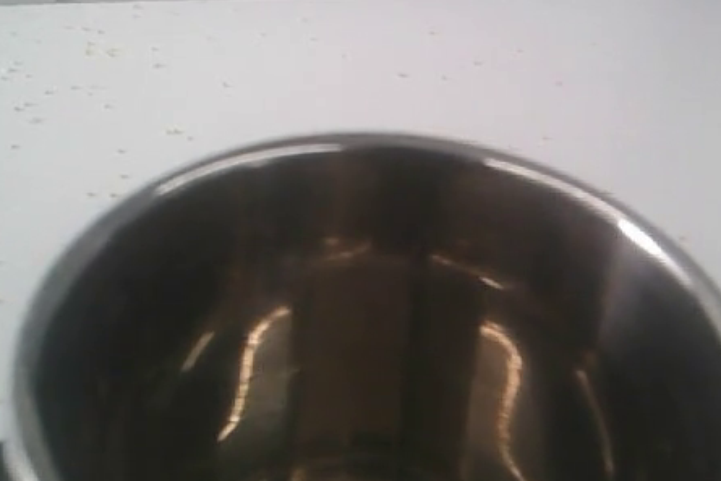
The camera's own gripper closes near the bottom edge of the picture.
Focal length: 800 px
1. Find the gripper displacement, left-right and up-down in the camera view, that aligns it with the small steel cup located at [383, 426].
Right by 0.3 centimetres, up by 1.4 centimetres.
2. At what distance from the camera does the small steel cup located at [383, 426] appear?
About 10.3 centimetres.
